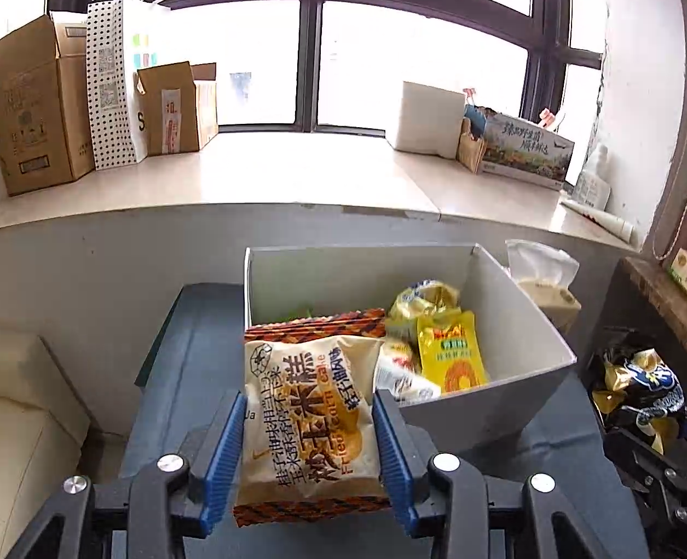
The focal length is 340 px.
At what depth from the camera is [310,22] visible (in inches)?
27.84

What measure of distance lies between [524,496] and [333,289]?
337 millimetres

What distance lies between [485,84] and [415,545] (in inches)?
44.76

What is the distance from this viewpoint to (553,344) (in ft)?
0.933

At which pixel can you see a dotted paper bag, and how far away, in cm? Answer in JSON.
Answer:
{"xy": [110, 91], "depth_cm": 48.5}

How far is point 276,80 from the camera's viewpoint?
2.680 feet

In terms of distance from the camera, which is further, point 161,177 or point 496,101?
point 496,101

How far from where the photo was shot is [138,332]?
0.519m

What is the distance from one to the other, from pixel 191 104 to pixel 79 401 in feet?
2.520

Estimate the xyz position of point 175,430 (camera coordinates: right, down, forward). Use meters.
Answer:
(-0.164, 0.148, 0.279)

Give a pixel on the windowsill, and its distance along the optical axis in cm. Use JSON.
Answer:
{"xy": [260, 173], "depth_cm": 53.0}

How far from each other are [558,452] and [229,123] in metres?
1.037

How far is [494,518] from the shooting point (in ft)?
0.198

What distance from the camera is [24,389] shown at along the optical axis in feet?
1.453

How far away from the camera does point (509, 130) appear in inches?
26.83

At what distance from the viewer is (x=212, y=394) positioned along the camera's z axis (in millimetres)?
323

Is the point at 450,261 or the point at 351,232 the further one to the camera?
the point at 351,232

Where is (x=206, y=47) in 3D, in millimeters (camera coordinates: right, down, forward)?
(-357, -663, 720)

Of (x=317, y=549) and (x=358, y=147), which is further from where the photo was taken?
(x=358, y=147)
